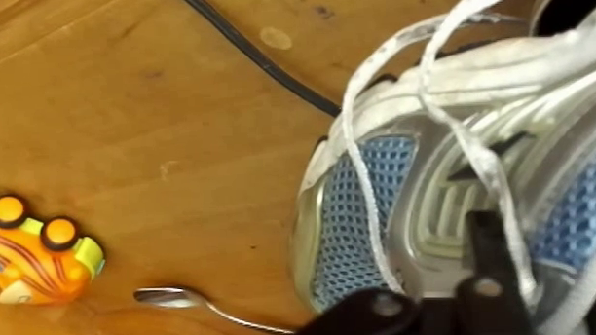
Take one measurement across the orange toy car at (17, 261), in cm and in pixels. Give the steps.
Real span ≈ 7.5 cm
Endpoints: (0, 302), (35, 219)
Span in the image = √((35 − 0)² + (302 − 219)²) = 90 px
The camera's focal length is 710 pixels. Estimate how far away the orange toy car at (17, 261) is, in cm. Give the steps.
Distance = focal length × real span ÷ span in the image = 710 × 7.5 ÷ 90 = 59.2 cm
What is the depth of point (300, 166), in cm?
46.4
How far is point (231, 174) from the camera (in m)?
0.49
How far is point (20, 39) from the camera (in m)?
0.43
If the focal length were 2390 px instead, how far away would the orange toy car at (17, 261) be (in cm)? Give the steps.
Distance = focal length × real span ÷ span in the image = 2390 × 7.5 ÷ 90 = 199.2 cm
